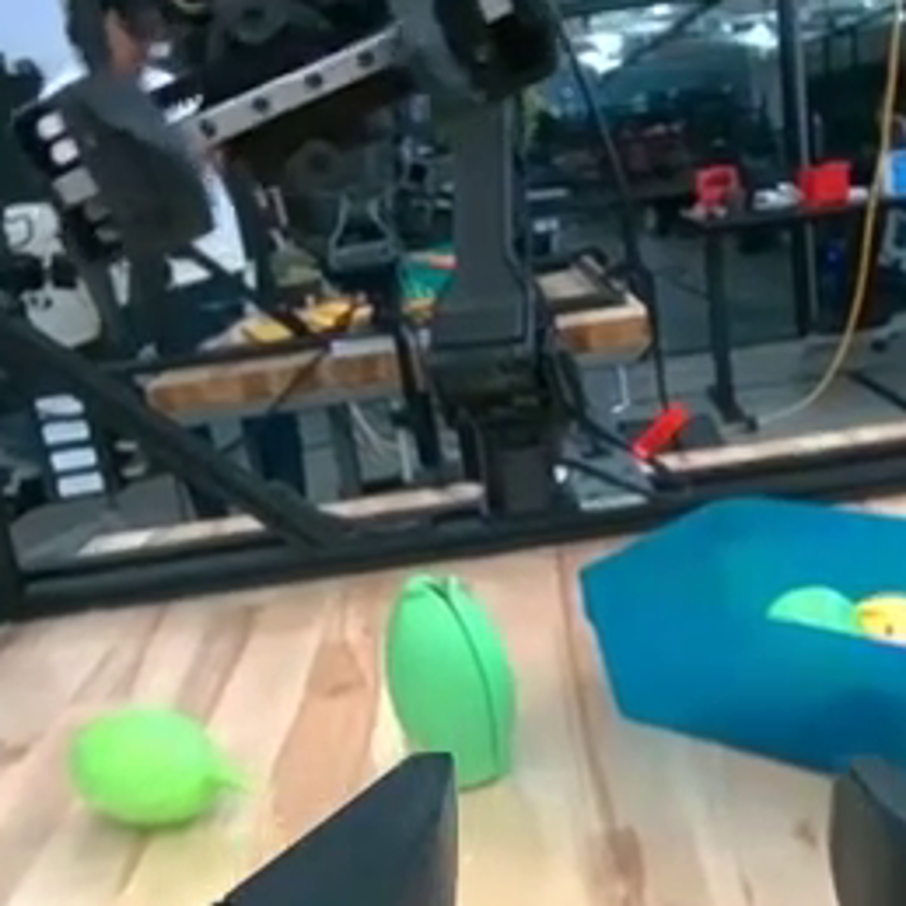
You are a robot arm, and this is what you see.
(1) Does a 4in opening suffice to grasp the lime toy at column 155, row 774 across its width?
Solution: Yep.
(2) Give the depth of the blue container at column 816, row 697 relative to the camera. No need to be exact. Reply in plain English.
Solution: Its depth is about 17in.
